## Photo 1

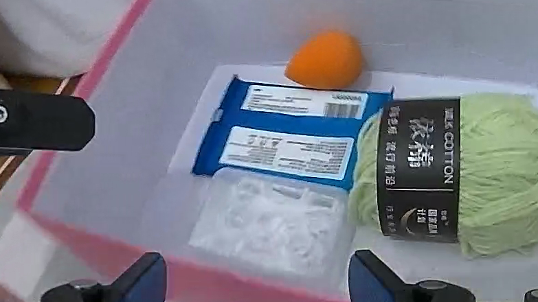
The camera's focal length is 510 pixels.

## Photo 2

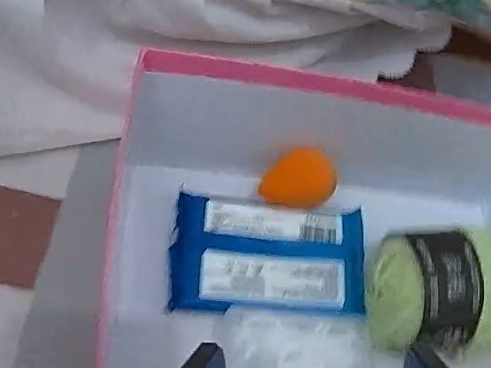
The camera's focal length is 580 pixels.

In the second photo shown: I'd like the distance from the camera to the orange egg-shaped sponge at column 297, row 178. around 0.362 meters
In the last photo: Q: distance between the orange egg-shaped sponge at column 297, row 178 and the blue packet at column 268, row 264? around 0.056 meters
